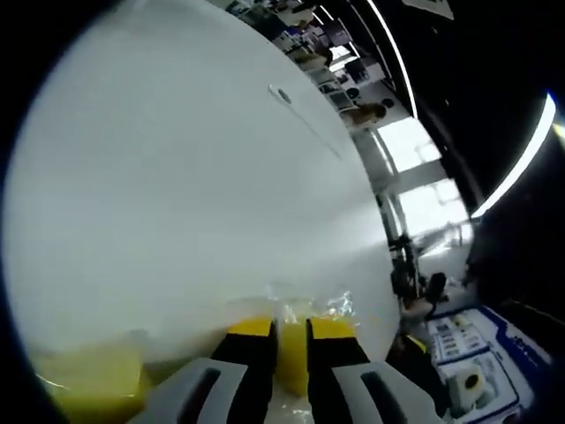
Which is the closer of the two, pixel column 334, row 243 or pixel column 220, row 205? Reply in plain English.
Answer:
pixel column 220, row 205
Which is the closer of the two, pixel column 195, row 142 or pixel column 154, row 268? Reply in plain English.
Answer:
pixel column 154, row 268
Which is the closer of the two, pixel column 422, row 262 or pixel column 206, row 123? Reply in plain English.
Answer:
pixel column 206, row 123
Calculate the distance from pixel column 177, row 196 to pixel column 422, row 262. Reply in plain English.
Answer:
About 465.0 cm apart.
